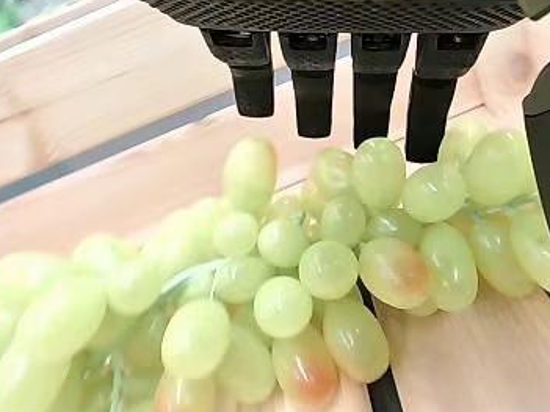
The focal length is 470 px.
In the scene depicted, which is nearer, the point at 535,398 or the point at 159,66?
the point at 535,398

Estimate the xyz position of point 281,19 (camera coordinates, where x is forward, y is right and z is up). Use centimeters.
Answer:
(8.6, 0.1, 3.5)

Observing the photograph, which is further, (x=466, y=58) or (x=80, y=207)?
(x=80, y=207)

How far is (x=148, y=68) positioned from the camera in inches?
10.17

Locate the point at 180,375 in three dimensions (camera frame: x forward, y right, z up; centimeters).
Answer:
(13.7, -2.5, -4.5)

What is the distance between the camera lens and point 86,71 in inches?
10.27

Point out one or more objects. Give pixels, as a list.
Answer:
- grapes (312,278)

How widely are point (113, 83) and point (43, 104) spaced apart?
0.041 m

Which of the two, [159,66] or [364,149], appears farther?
[159,66]

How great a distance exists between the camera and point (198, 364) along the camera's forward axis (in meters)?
0.134

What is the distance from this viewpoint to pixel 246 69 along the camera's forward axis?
0.144m

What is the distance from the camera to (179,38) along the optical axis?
9.76 inches

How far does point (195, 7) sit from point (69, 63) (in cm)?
20.4

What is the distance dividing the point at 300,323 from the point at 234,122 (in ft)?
0.505

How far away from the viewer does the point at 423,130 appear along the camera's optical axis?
0.149 m

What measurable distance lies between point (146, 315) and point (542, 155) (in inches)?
4.99

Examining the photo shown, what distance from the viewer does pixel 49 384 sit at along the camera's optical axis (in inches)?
5.57

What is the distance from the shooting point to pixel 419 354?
16.3 centimetres
